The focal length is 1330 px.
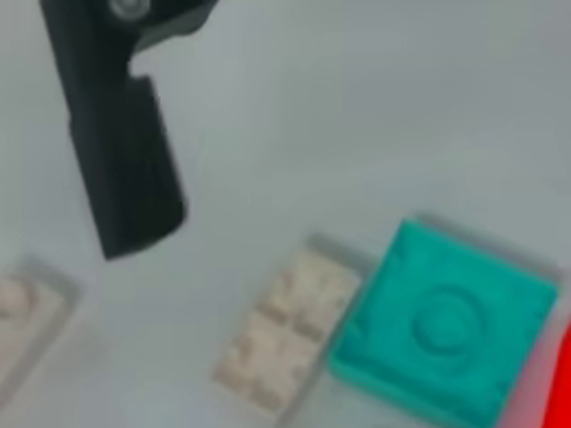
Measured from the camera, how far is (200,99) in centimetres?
27.4

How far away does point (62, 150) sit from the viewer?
27.1 cm

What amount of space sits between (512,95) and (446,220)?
0.031 meters

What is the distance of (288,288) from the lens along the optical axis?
0.245 metres

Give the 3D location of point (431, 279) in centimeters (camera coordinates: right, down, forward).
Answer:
(2.7, 1.2, 24.6)

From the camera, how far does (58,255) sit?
0.856ft

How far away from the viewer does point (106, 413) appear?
0.247m

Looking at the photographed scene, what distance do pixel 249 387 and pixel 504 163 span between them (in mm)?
70

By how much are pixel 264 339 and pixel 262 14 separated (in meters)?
0.077

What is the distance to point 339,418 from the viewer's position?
0.245 meters

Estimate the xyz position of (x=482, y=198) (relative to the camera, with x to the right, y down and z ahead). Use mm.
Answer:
(38, -3, 263)

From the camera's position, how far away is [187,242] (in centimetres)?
26.1

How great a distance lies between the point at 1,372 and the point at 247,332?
4.6 centimetres

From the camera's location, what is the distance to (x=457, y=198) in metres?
0.263

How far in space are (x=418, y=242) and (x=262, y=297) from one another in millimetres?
31

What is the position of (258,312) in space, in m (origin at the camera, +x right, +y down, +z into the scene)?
(-0.005, 0.018, 0.243)

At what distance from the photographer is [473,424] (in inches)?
9.14
